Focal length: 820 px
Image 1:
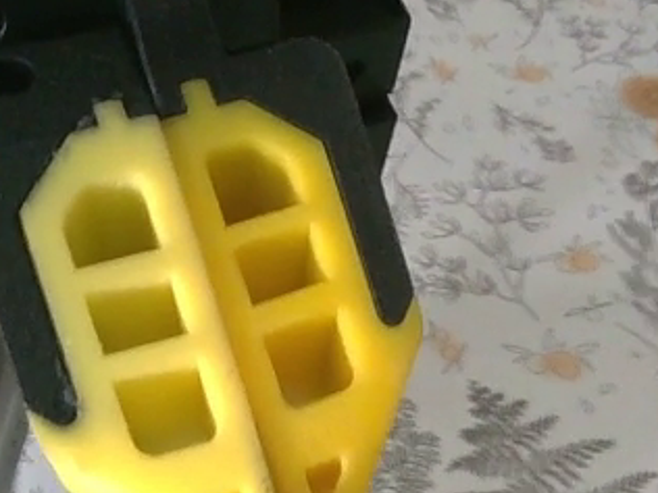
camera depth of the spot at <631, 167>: 39.5 centimeters
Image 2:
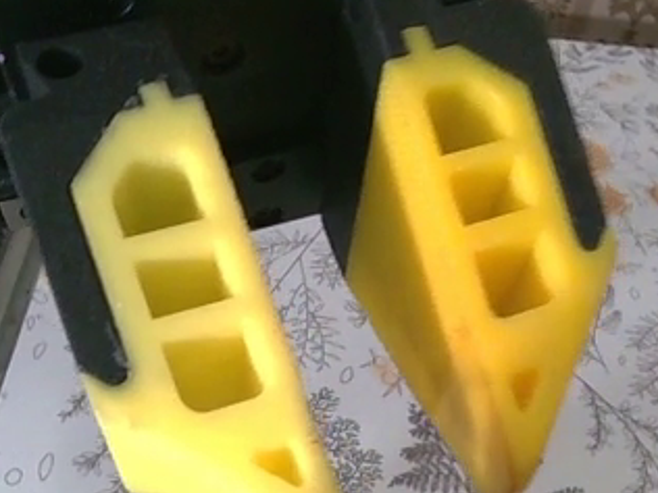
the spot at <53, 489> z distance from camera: 27.2 centimeters
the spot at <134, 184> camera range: 10.7 centimeters
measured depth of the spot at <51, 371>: 31.1 centimeters
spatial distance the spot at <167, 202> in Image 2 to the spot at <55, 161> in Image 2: 1.6 centimeters
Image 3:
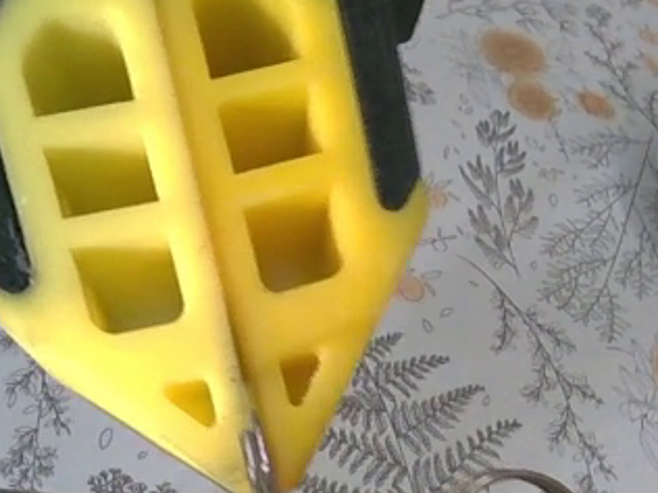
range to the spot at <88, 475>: 26.1 centimeters
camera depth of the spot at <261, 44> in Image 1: 11.2 centimeters
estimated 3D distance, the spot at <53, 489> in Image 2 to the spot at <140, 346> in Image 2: 20.2 centimeters
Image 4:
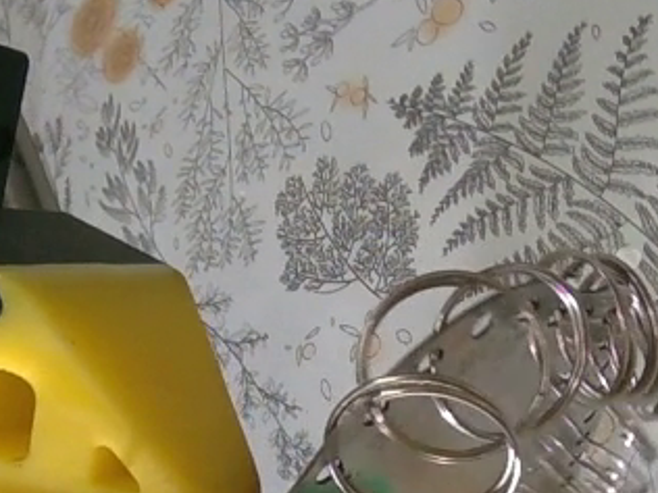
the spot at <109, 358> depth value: 8.8 centimeters
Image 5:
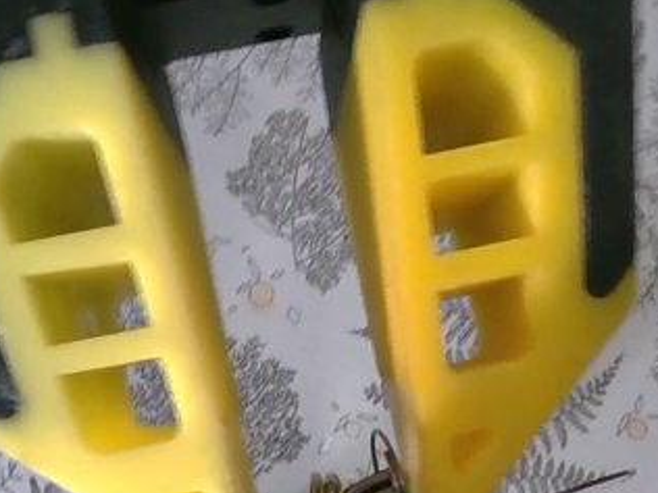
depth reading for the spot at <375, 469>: 26.3 centimeters
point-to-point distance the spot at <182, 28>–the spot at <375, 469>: 18.2 centimeters
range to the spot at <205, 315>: 8.7 centimeters
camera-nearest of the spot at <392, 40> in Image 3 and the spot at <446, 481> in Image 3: The spot at <392, 40> in Image 3
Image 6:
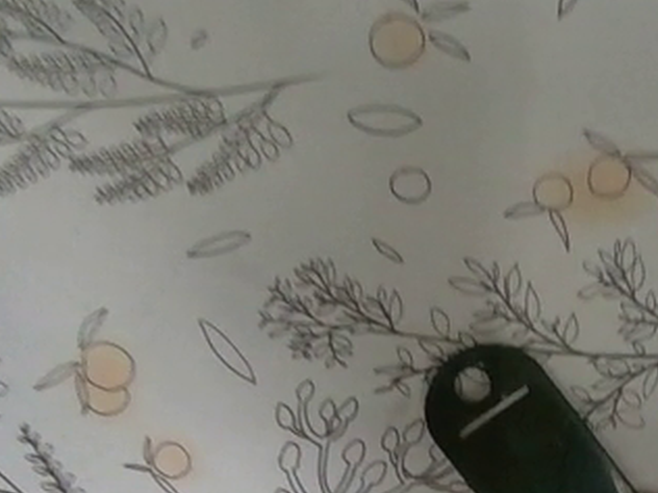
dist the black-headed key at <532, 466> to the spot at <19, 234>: 9.6 centimeters
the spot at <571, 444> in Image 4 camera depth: 22.0 centimeters
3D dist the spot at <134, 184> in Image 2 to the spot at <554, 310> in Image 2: 5.9 centimeters
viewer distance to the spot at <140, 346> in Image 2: 9.8 centimeters
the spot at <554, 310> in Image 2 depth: 11.2 centimeters
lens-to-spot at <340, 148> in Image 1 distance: 10.9 centimeters
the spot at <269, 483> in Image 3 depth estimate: 9.1 centimeters
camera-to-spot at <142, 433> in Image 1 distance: 9.9 centimeters
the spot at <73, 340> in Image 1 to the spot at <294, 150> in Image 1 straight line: 3.7 centimeters
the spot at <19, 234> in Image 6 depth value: 13.9 centimeters
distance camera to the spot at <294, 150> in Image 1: 10.7 centimeters
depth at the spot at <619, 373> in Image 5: 30.0 centimeters
